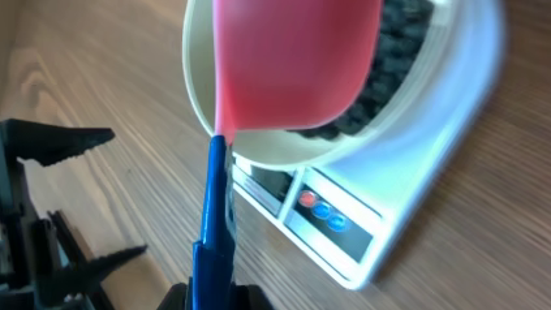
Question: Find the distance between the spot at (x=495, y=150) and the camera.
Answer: 25.9 cm

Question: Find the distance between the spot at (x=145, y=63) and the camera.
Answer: 49.1 cm

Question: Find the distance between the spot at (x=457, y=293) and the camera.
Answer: 27.0 cm

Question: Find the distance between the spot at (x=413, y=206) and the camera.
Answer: 27.4 cm

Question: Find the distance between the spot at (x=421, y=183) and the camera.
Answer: 26.3 cm

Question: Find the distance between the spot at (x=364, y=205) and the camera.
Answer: 28.4 cm

